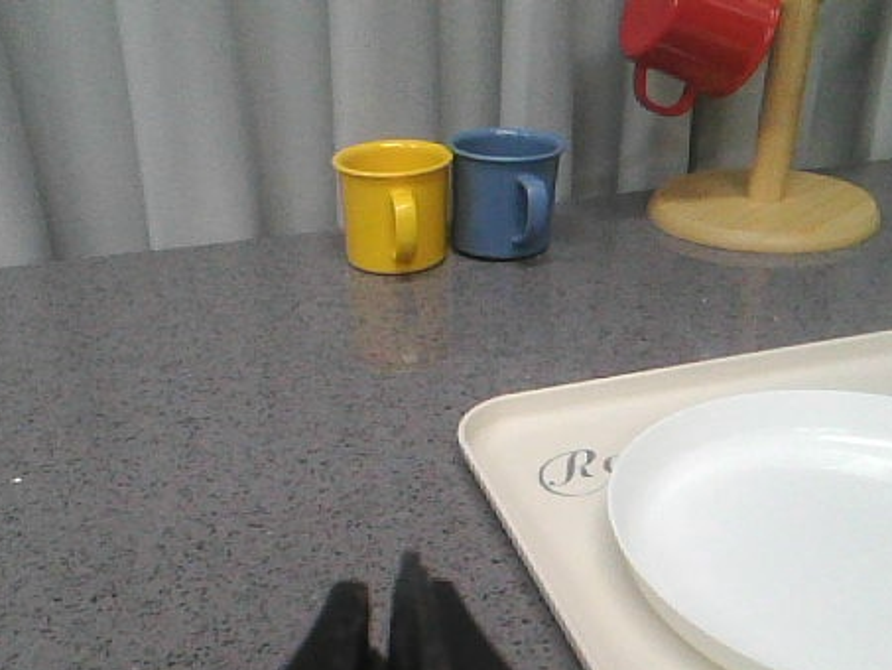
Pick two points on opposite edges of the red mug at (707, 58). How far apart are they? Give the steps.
Real size ≈ 7.7 cm
Opposite edges: (629, 58), (763, 58)
Size in the image = 763 − 629 = 134 px
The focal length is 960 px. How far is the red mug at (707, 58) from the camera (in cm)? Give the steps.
Distance = focal length × real size ÷ size in the image = 960 × 7.7 ÷ 134 = 55.2 cm
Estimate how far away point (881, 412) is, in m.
0.407
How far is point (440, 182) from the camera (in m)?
0.596
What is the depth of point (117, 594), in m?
0.358
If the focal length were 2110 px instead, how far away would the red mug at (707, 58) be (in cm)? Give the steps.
Distance = focal length × real size ÷ size in the image = 2110 × 7.7 ÷ 134 = 121.2 cm
